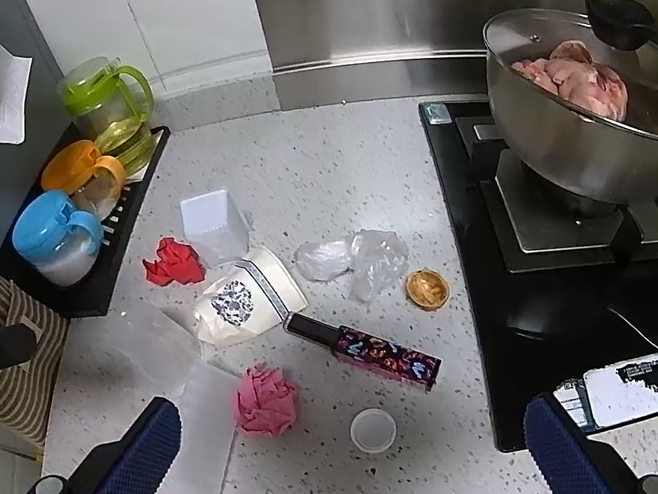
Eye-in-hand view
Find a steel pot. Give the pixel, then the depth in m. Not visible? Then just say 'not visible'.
(591, 118), 0.225m
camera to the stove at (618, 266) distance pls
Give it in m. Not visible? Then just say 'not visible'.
0.329
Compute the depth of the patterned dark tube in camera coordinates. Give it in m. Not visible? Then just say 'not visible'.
0.304
